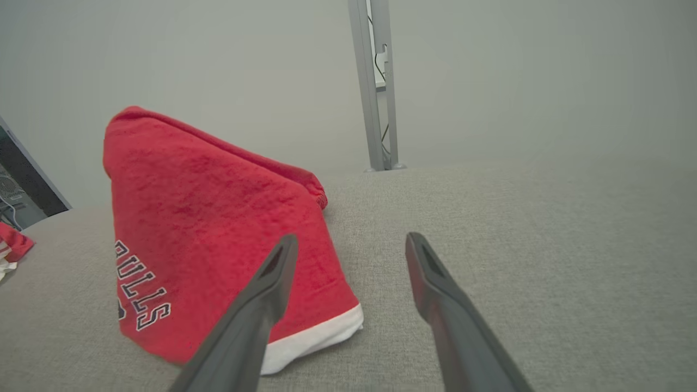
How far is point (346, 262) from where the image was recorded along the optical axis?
219 mm

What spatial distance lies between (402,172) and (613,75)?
1.632 feet

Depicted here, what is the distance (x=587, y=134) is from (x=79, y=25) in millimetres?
1094

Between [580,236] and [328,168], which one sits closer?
[580,236]

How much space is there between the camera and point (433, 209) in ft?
0.872

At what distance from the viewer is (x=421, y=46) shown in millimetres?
516

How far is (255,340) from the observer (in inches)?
2.75

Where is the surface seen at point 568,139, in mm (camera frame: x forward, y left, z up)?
(565, -479, 169)

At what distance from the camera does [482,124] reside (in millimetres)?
577

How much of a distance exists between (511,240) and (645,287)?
0.272 feet

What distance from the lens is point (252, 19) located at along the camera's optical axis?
510mm

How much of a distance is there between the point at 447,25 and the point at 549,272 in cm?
50.5

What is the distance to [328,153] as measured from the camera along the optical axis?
64.7cm

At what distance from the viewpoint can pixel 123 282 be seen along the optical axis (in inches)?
6.39

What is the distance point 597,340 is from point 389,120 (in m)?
0.545

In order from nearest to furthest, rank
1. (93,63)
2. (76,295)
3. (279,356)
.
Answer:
1. (279,356)
2. (76,295)
3. (93,63)

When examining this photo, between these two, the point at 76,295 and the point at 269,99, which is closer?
the point at 76,295

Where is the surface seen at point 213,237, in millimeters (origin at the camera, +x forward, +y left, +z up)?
(167, 84, -12)

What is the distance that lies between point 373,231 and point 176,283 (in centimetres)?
15.8

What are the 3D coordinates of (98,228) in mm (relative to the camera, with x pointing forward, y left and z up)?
(363, 346, -15)

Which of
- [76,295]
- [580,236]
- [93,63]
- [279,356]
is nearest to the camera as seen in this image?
[279,356]

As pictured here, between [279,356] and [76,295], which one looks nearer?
[279,356]

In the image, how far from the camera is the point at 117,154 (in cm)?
15.3
